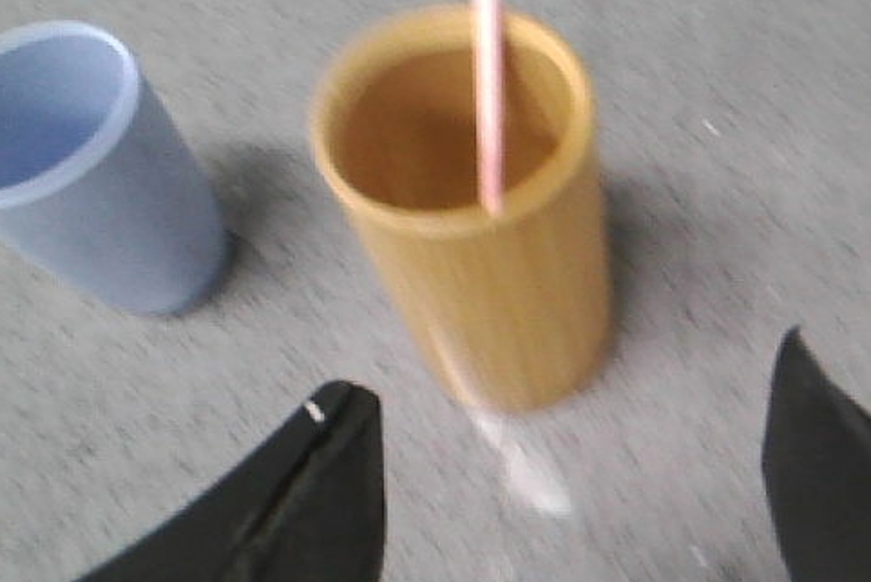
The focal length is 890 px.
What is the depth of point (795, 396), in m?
0.10
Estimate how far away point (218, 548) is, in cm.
7.6
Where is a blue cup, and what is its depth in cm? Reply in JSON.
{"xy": [91, 184], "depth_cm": 29.8}
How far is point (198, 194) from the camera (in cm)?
35.5
